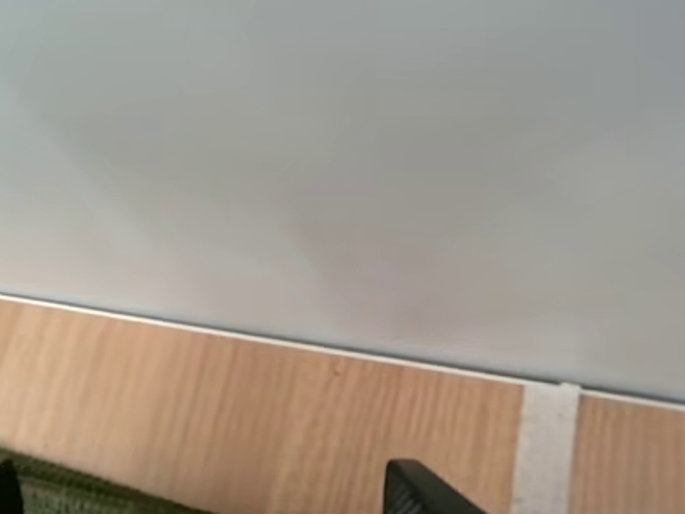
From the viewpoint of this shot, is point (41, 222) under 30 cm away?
yes
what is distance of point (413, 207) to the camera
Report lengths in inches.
approximately 4.1 in
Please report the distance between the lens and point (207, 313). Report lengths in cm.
approximately 16.0 cm
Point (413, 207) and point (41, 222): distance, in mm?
approximately 81 mm
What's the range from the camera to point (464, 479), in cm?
approximately 14.7 cm
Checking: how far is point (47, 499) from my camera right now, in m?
approximately 0.146 m
